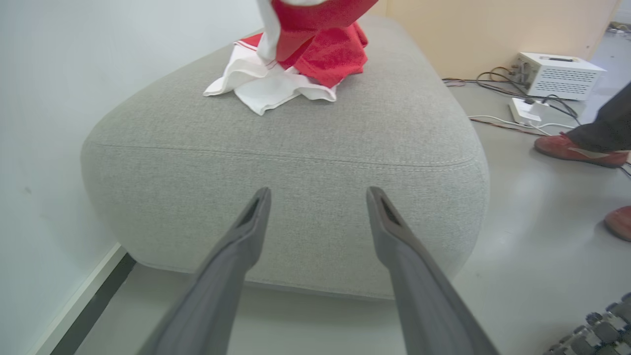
What's the depth of the seat located at column 296, row 162 in this frame (cm)? Roughly is fine. Say it as you would aloud.
=> twenty-six centimetres
Please tell me whether the white box located at column 556, row 74 or the spot at column 521, row 144 is farther from the camera.
=> the white box located at column 556, row 74
Quick check: how far is the seat located at column 296, row 162 from the white box located at column 556, row 74 (cm)? Roughly is fine. Say it as you would aloud.
=> one hundred forty-three centimetres
how far is the spot at column 535, row 143 from the spot at column 123, row 254 in real life
Report lengths in cm. Roughly is fine. Say it as you would aloud.
=> one hundred twenty-one centimetres
